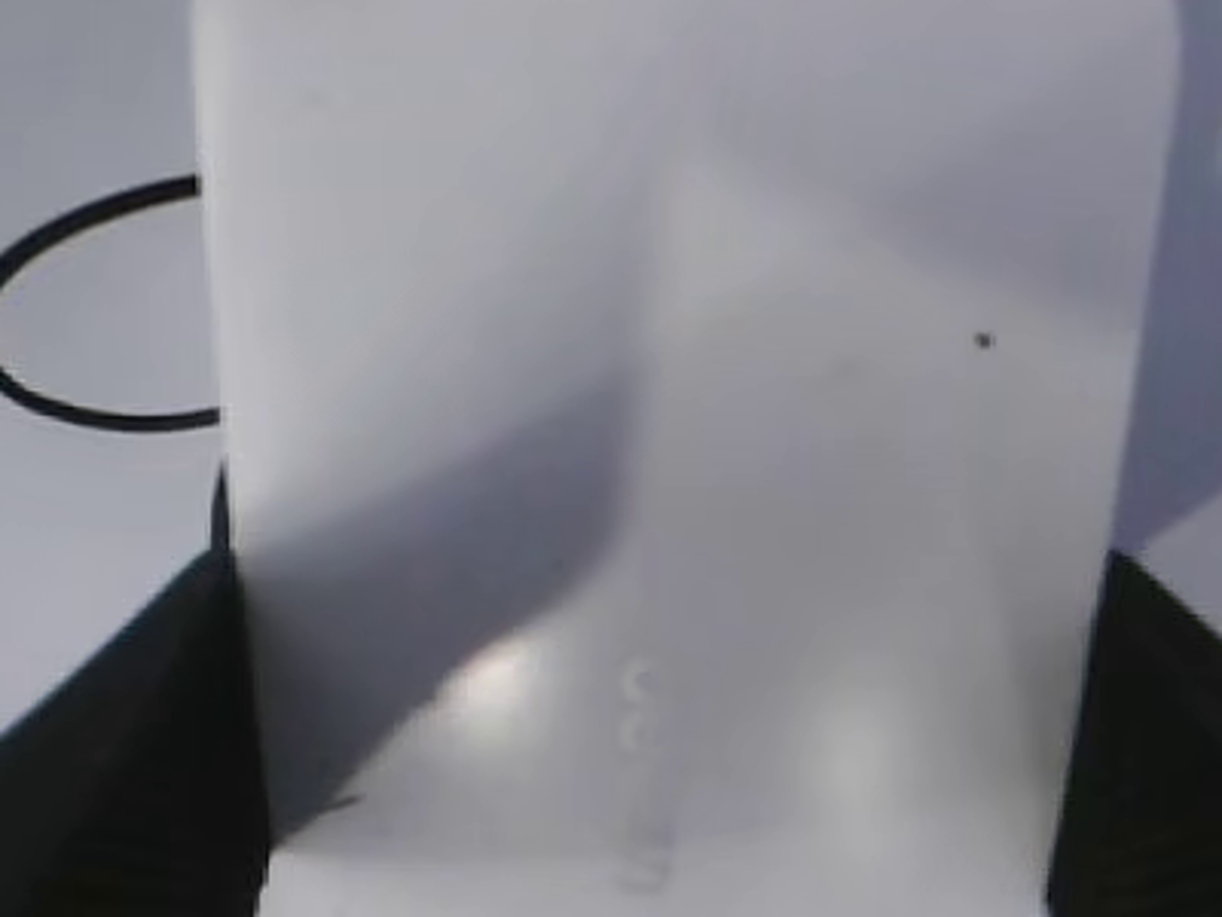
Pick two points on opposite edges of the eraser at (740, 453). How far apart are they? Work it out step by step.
Real span ≈ 6.3 cm
Opposite edges: (224, 453), (1119, 453)
Apparent span = 1119 - 224 = 895 px
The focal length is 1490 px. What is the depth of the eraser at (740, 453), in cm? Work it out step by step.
Depth = focal length * real span / apparent span = 1490 * 6.3 / 895 = 10.5 cm
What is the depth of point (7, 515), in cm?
16.4
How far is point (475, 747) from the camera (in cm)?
11.5
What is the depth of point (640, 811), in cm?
11.7
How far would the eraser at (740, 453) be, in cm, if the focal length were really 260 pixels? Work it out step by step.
Depth = focal length * real span / apparent span = 260 * 6.3 / 895 = 1.8 cm
